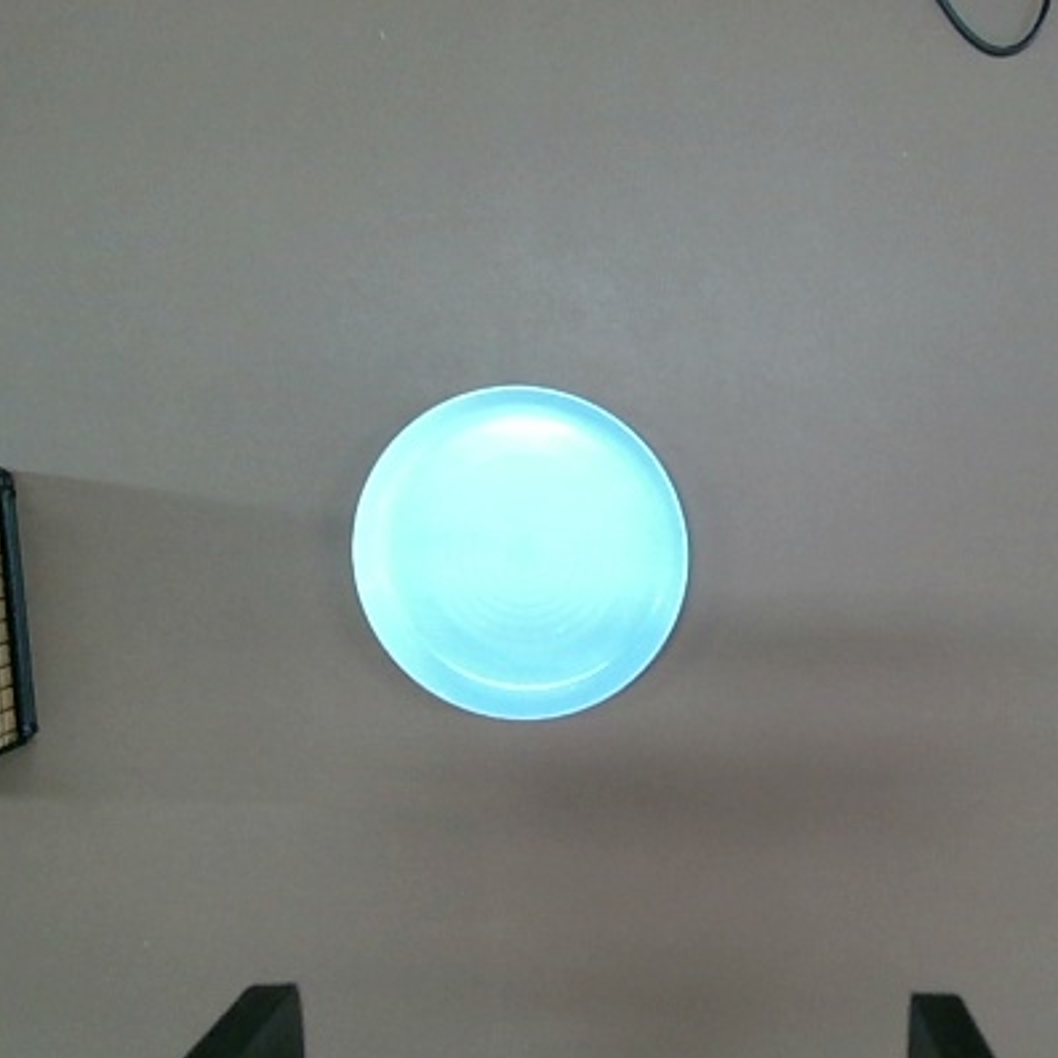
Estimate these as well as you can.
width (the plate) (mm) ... 187
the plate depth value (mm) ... 588
